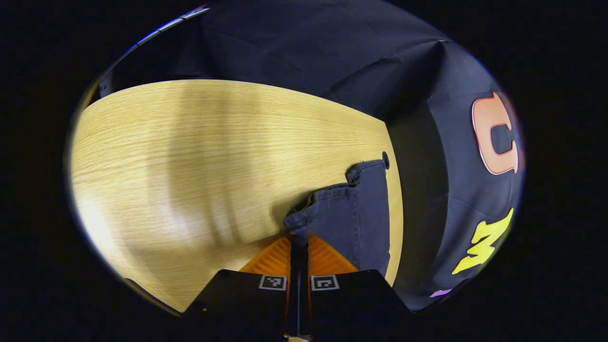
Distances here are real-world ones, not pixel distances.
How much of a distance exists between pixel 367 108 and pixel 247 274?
72.1cm

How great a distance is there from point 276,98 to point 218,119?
3.70 inches

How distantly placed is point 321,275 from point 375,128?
18.47 inches

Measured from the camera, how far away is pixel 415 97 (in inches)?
16.35

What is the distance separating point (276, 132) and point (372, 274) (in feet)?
0.628

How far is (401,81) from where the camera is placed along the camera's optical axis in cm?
42.2

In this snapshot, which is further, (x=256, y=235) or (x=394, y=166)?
(x=394, y=166)

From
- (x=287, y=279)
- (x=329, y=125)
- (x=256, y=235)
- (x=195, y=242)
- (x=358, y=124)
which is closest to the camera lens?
(x=287, y=279)

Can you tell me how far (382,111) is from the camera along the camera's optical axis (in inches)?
21.72

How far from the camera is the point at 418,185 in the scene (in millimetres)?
493

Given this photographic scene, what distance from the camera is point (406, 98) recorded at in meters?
0.445

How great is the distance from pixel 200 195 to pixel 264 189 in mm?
70

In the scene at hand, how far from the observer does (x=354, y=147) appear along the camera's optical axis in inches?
12.01

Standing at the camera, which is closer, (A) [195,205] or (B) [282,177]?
(A) [195,205]

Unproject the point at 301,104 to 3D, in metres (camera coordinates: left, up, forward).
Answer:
(0.002, 0.127, 0.222)

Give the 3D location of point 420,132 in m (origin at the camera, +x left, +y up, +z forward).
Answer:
(-0.469, 0.188, 0.454)

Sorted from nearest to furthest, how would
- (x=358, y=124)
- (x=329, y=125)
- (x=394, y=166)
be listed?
(x=329, y=125) → (x=358, y=124) → (x=394, y=166)

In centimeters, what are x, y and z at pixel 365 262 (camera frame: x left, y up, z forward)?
(-12.6, -20.3, 23.8)

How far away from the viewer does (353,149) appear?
299 millimetres

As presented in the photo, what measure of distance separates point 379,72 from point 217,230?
739mm

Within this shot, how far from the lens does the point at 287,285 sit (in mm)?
62

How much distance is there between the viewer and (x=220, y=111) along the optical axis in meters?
0.140

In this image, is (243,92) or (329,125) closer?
(243,92)
